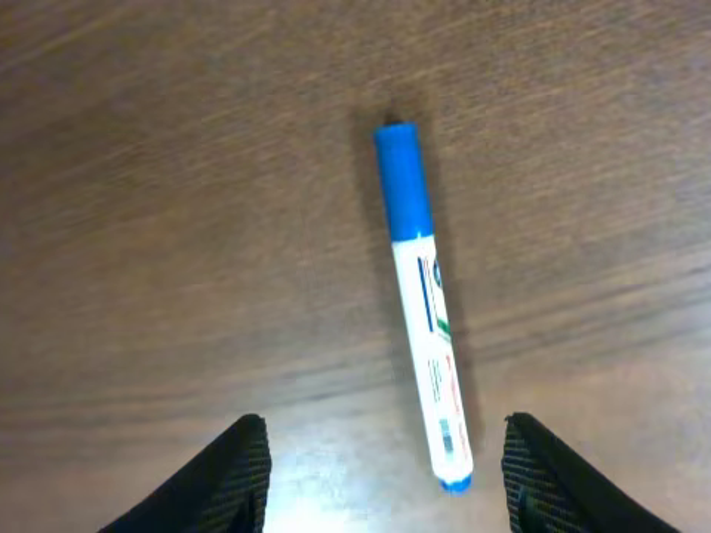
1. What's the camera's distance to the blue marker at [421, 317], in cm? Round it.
It's about 17cm away.
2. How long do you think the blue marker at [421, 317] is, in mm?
Roughly 139mm.
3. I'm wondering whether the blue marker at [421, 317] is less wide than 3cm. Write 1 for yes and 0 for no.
1
